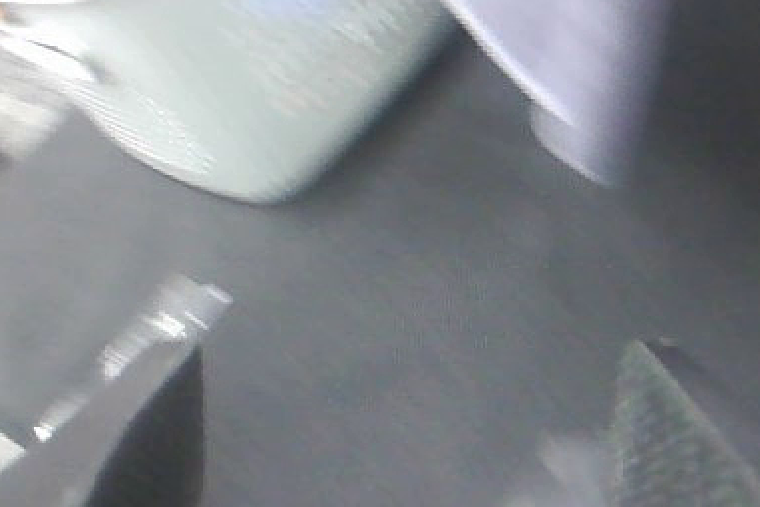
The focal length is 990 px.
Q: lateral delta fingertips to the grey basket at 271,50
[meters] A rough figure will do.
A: Left: 0.07 meters.
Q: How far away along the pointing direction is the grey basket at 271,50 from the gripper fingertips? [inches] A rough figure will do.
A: Approx. 17 inches.
